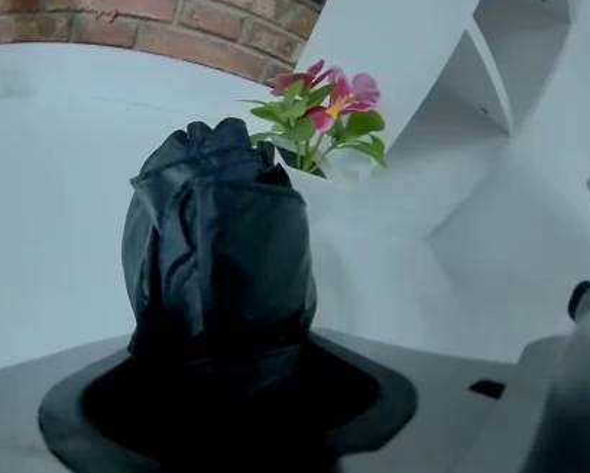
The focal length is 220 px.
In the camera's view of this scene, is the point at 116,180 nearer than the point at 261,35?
Yes

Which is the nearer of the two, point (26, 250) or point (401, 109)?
point (26, 250)

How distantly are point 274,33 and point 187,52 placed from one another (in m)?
0.17

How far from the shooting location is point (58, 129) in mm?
115

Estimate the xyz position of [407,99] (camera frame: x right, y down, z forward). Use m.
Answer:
(0.112, -0.124, 0.185)

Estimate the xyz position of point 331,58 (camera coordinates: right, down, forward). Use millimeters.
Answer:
(63, -233, 249)

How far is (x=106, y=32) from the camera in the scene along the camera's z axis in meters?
0.18

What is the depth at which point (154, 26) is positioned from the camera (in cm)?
22.3

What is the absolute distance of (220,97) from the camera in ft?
0.96

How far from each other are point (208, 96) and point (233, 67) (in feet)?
0.42

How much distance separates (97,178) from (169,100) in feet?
0.70

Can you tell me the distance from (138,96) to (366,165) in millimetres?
324

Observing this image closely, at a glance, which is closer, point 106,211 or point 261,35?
point 106,211

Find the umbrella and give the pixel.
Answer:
(219, 253)

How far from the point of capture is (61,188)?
0.10 metres

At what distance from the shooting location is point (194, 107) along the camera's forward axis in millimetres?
281

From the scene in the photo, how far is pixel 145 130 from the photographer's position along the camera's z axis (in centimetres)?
18.2

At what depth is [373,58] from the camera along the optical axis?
0.20 metres
